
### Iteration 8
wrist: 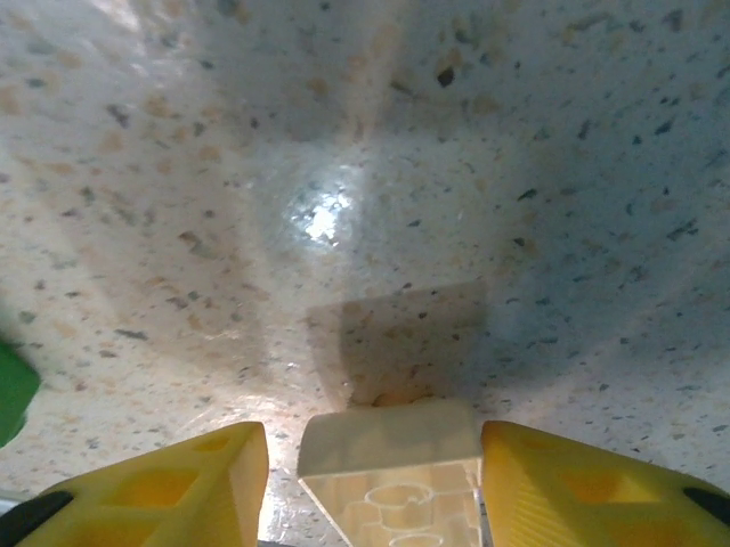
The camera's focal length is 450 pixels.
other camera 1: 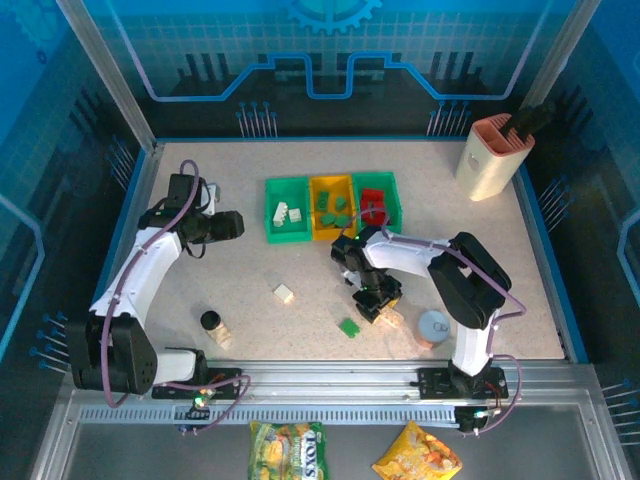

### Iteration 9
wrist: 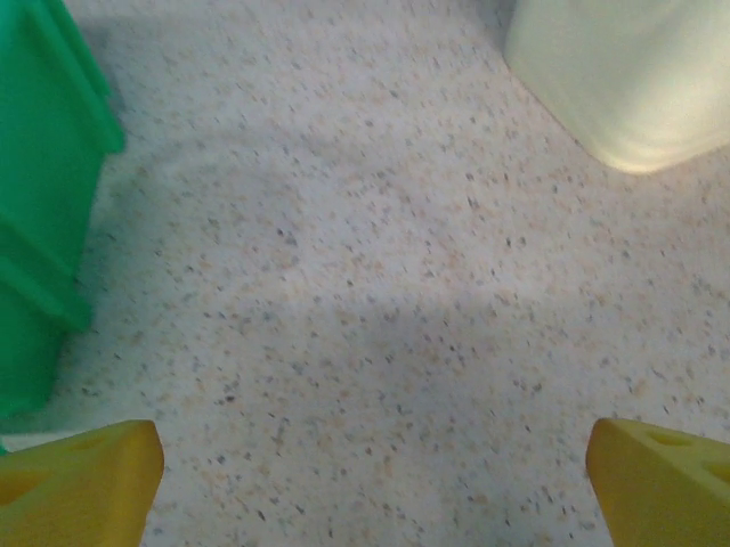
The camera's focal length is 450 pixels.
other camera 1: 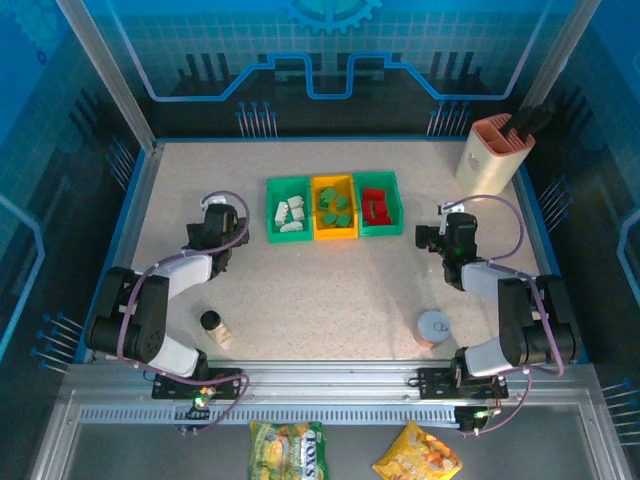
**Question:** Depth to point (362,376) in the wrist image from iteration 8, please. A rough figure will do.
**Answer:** 97mm

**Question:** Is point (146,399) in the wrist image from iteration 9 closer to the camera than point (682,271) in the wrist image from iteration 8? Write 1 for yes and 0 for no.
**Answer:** 0

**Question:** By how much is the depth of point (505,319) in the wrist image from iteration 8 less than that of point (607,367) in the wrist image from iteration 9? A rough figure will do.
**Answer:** 85mm

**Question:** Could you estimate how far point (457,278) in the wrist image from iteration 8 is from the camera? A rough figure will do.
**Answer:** 77mm

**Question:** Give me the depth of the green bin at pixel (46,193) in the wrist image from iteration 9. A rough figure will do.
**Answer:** 157mm

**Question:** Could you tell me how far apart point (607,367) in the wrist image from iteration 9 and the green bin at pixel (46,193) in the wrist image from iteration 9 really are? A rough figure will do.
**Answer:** 217mm

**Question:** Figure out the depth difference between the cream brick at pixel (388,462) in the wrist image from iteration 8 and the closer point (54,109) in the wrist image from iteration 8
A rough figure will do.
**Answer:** 22mm

